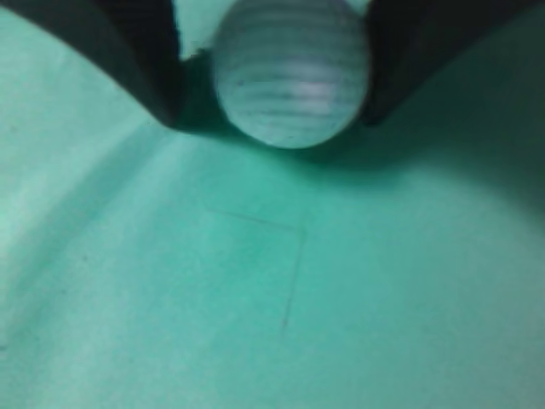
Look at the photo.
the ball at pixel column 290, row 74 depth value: 3.8 inches.
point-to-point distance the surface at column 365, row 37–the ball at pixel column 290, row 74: 0.8 inches.
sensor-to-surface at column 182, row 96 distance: 4.4 inches.
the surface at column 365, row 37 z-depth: 3.9 inches.
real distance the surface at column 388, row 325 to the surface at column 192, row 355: 2.1 inches.
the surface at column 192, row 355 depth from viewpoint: 4.4 inches.
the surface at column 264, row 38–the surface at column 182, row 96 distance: 1.1 inches.
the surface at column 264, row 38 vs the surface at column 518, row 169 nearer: The surface at column 264, row 38.
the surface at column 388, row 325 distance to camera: 4.6 inches.
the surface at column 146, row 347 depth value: 4.4 inches.
